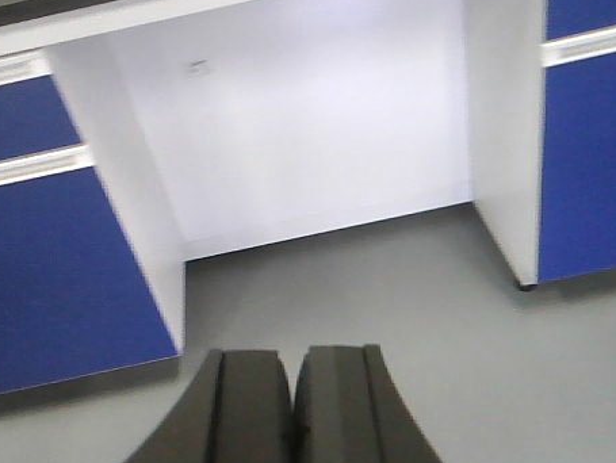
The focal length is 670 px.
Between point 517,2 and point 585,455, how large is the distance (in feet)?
2.220

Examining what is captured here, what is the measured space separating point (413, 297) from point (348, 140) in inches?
13.61

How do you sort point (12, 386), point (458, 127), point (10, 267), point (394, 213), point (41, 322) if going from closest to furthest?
point (10, 267) → point (41, 322) → point (12, 386) → point (458, 127) → point (394, 213)

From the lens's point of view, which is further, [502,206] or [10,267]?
[502,206]

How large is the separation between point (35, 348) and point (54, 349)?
31 mm

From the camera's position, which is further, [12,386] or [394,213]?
[394,213]

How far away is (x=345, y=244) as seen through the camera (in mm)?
1506

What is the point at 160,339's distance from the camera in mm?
1195

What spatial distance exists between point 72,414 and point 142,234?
1.319ft

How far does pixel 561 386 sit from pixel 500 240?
34.3 cm

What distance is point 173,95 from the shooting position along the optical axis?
127.2cm

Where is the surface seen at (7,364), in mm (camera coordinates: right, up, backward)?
(-534, -237, -1188)

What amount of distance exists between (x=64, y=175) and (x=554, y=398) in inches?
33.26

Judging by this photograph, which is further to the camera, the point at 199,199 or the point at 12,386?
the point at 199,199

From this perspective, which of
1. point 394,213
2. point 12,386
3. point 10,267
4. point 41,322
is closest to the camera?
point 10,267

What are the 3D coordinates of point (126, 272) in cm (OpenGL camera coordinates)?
(-29.7, -6.8, -109.3)

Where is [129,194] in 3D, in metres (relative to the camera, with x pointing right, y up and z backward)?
(-0.298, 0.062, -1.112)

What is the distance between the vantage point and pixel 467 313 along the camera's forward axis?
50.51 inches

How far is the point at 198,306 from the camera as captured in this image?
1442 millimetres

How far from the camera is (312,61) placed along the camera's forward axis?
4.146 ft

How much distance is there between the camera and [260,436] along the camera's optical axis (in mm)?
93

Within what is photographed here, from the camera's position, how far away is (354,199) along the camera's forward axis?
57.86 inches

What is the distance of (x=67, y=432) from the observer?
1240 mm
